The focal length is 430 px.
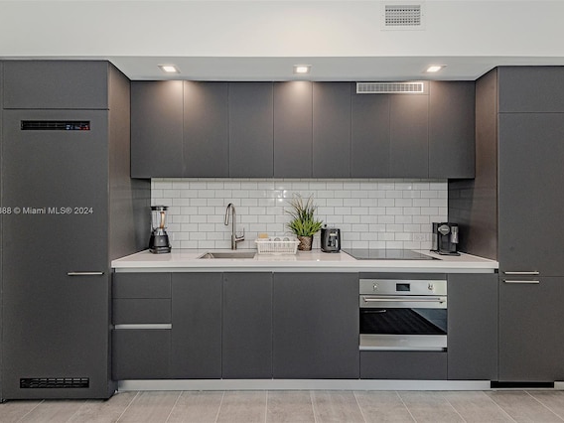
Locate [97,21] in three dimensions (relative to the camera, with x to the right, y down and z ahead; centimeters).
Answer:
(-122, -126, 286)

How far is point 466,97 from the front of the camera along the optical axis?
3.35 meters

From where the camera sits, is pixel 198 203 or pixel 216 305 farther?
pixel 198 203

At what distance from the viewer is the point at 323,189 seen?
3.80 metres

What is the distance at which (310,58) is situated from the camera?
2884 millimetres

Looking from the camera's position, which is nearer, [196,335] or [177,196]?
[196,335]

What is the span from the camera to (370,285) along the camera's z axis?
3.01m

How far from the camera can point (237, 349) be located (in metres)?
3.01

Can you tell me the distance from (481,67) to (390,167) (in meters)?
0.94

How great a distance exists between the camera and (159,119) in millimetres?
3348

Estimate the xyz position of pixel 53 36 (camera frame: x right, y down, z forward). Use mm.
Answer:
(-1520, -1164, 2859)

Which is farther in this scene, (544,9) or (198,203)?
(198,203)

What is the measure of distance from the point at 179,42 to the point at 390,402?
2797 millimetres

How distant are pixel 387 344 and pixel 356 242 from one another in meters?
1.02

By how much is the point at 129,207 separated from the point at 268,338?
145 centimetres

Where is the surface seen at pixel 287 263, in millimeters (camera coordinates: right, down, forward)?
(39, 366, 3015)

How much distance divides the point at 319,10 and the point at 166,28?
1.03m

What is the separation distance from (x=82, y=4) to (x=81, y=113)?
72 centimetres

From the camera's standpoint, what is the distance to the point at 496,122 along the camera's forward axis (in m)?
3.03

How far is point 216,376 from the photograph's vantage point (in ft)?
9.88

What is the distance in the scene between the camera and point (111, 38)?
286cm
